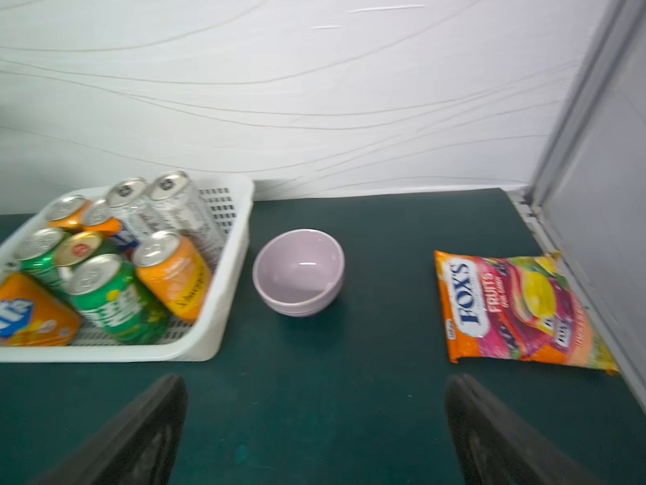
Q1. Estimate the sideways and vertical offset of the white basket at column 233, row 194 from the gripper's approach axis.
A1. 12.6 centimeters to the left, then 5.1 centimeters down

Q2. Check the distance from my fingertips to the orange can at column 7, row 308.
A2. about 41.4 centimeters

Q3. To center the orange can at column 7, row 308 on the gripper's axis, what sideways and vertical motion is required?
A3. 35.2 centimeters to the left, then 12.2 centimeters down

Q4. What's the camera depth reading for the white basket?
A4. about 44.1 centimeters

